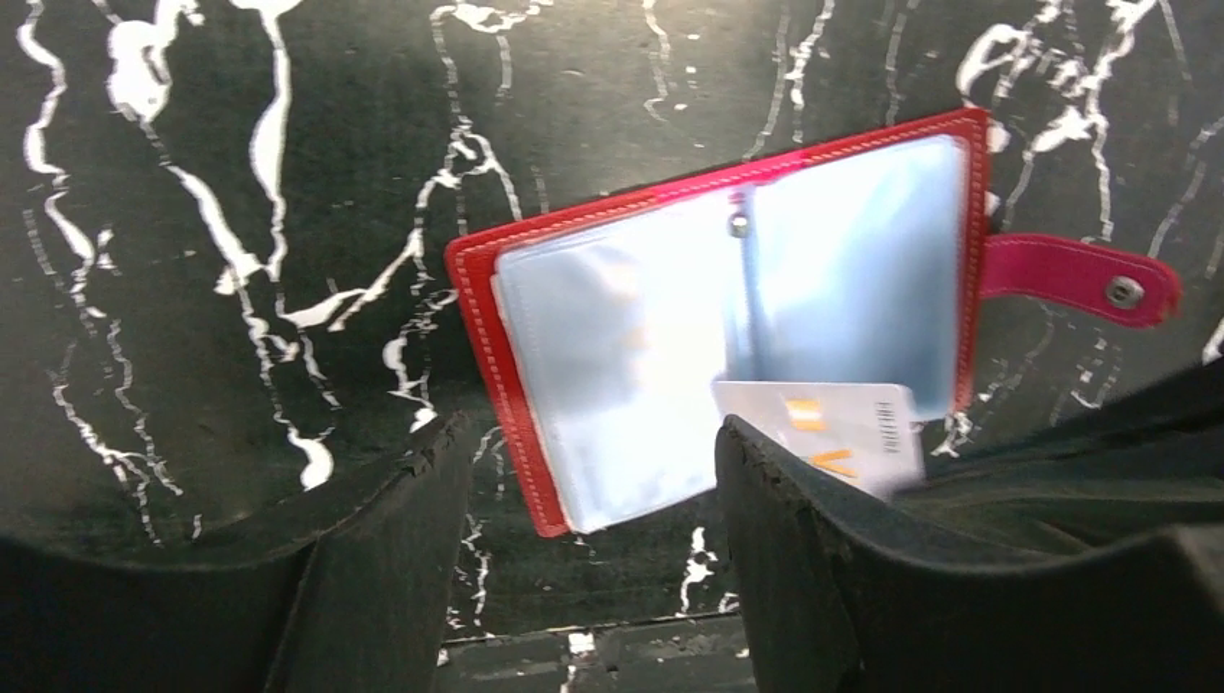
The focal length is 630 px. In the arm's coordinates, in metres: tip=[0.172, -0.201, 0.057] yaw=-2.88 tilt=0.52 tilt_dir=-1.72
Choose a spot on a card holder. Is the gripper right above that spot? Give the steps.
Card holder: pixel (784, 267)
Where the gripper would land: (569, 375)
Gap right in the picture ≈ 0.064 m
Gap up in the picture ≈ 0.026 m
Picture right, in the arm's axes = (cos(yaw), sin(yaw)) = (cos(-2.88), sin(-2.88)) = (-0.966, -0.259)
Picture up, in the arm's axes = (-sin(yaw), cos(yaw)) = (0.259, -0.966)
Move = gap right × picture right + gap up × picture up = 0.064 × (-0.966, -0.259) + 0.026 × (0.259, -0.966) = (-0.055, -0.042) m
Goal = tip + move = (0.172, -0.201) + (-0.055, -0.042) = (0.117, -0.243) m
Length of the move = √((-0.055)² + (-0.042)²) = 0.069 m
Lined up (within 0.02 m)? 0.069 ≥ 0.02, so no
